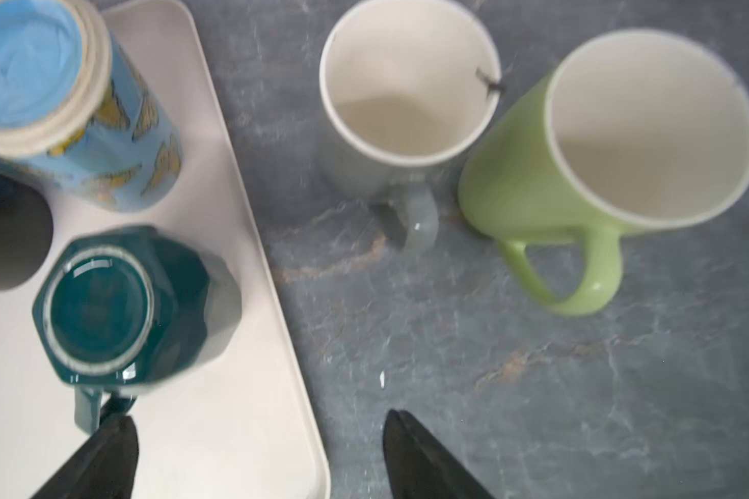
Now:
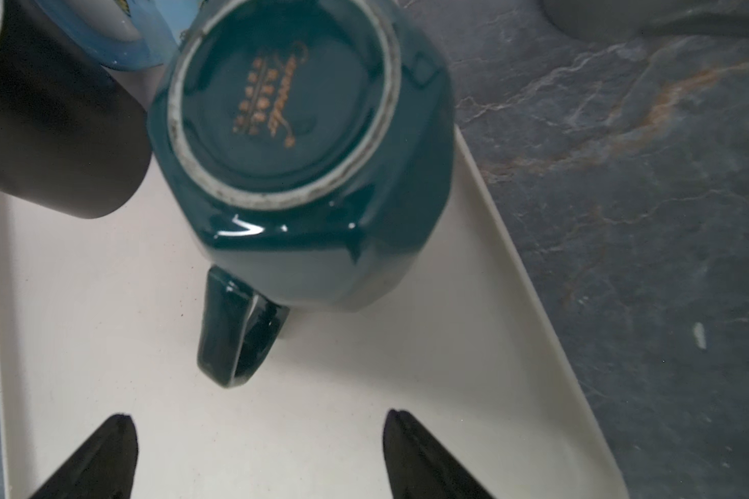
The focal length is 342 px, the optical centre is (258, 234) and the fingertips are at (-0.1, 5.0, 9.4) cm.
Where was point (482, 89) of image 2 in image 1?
[286, 217]
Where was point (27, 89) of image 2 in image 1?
out of view
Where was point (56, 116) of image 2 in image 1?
out of view
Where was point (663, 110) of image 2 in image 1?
[379, 243]
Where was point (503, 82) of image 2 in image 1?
[299, 214]
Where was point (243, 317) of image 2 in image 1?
[98, 404]
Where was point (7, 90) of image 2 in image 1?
out of view
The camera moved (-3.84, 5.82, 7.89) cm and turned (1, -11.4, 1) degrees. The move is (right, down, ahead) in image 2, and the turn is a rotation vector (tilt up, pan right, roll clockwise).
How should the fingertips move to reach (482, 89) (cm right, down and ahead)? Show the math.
Same point in image 1: (286, 217)
Lens distortion: small
With the camera's turn undone = (286, 217) rotated by (-1, 11.4, -1) degrees = (356, 221)
Parallax in y = 221 - 89 = 132 px
Pixels from centre = 221 - 234 = -13 px
Depth = (focal length · move down - pixels from centre · move ahead) / parallax = (342 · 5.82 - (-13) · 7.89) / 132 = (1990.44 - (-102.57)) / 132 = 2093.01 / 132 = 15.9 cm
Right of the camera ≈ 10.5 cm
Down from the camera ≈ -6.3 cm
From the fingertips = (right, down, depth) - fingertips = (10.5, -6.3, 15.9) - (-0.1, 5.0, 9.4) = (10.6, -11.3, 6.5) cm
Between the fingers? no
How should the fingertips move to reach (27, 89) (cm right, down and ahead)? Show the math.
Same point in image 1: out of view, so can't triangulate
Depth by eye ≈ 13.3 cm
Right of the camera ≈ -9.0 cm
Down from the camera ≈ -5.3 cm
From the fingertips = (right, down, depth) - fingertips = (-9.0, -5.3, 13.3) - (-0.1, 5.0, 9.4) = (-8.9, -10.3, 3.9) cm
Between the fingers? no
